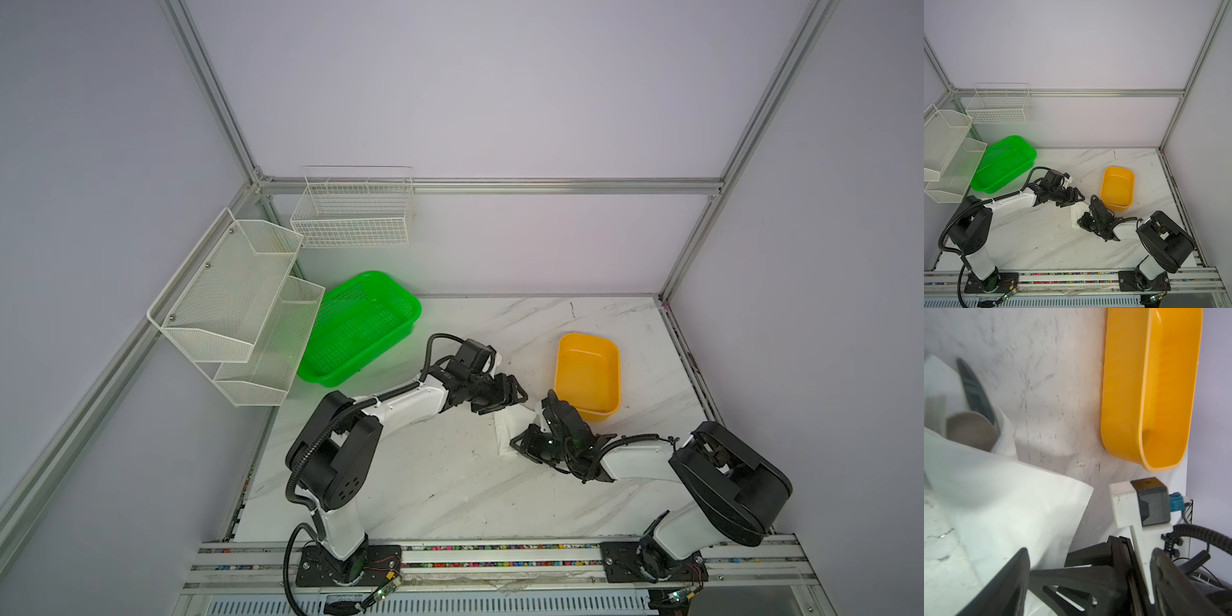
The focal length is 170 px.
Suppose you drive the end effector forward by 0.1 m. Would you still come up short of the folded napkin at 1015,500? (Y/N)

N

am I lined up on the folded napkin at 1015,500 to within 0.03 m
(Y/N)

N

